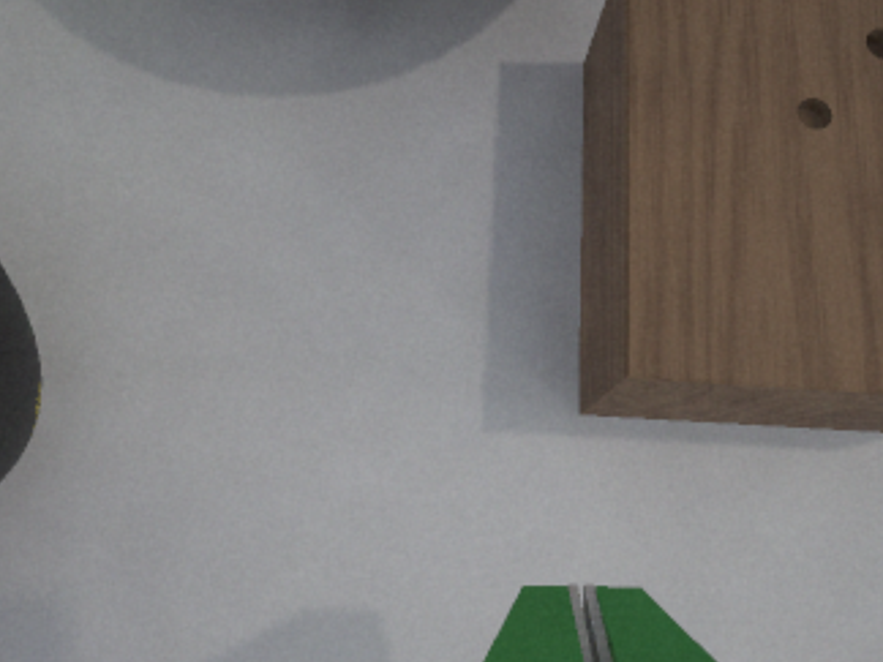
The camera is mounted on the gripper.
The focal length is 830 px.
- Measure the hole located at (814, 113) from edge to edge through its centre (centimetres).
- roughly 0.6 cm
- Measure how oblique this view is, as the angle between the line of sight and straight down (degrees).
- roughly 14 deg
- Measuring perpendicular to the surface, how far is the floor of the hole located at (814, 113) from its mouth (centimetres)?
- roughly 0.4 cm
